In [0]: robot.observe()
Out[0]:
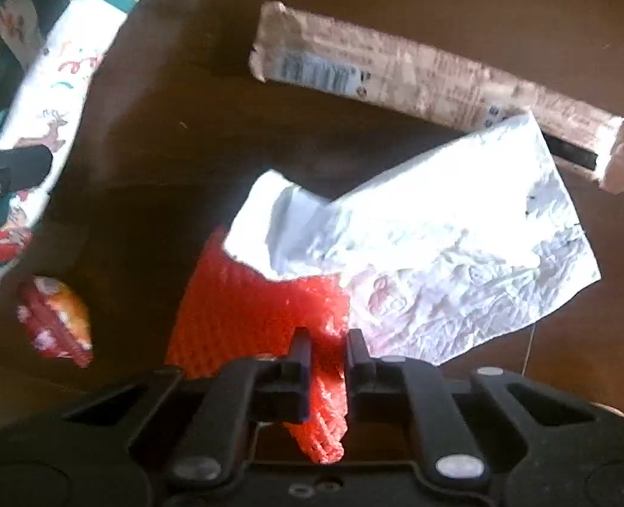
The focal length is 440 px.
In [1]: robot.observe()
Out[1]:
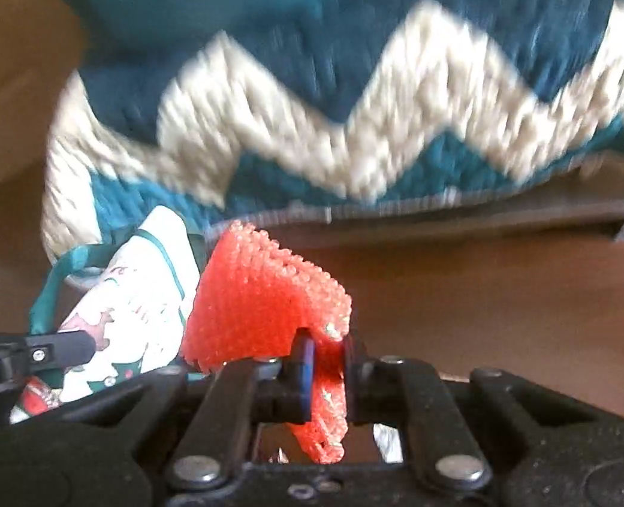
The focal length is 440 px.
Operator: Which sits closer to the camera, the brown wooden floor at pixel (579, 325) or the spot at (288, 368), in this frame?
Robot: spot at (288, 368)
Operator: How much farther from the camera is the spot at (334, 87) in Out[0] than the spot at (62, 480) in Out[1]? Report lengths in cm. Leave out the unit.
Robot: 11.3
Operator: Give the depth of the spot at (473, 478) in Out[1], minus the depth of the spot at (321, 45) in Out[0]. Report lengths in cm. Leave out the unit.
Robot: -10.1
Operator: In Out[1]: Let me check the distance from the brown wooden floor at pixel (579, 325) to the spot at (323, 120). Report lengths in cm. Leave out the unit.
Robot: 45.2
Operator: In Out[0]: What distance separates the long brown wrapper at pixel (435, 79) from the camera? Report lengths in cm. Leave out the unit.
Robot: 15.2
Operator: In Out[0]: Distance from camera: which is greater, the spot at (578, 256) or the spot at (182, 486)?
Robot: spot at (578, 256)
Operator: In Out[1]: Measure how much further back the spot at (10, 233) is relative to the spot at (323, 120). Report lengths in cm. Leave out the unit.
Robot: 55.7
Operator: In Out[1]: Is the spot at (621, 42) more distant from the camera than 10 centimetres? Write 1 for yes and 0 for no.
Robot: 1
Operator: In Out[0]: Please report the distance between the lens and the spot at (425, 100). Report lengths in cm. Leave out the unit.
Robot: 15.6
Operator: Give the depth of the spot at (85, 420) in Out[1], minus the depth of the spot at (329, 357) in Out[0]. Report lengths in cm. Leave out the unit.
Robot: -5.5
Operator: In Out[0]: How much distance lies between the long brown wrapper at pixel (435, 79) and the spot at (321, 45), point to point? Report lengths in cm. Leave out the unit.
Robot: 4.5
